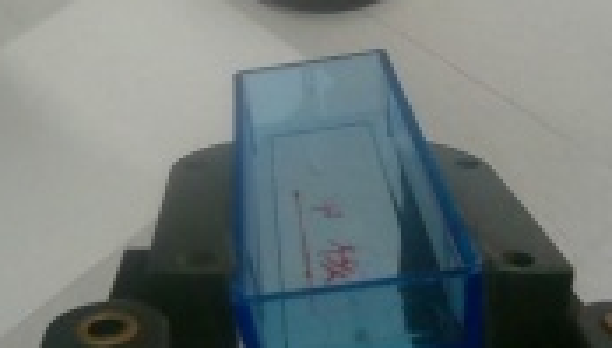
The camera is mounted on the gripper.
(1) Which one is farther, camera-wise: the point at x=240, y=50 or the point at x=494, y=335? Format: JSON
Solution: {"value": "point at x=240, y=50"}
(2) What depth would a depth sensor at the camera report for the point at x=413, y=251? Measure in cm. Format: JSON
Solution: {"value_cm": 8.0}
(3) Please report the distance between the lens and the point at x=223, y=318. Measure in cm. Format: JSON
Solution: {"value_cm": 7.6}
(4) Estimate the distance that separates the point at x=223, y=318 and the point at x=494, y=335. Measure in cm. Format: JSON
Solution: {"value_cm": 2.6}
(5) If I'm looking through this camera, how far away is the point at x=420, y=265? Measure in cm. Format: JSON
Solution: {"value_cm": 7.8}
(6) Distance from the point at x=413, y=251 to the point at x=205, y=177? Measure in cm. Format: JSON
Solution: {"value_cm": 3.2}
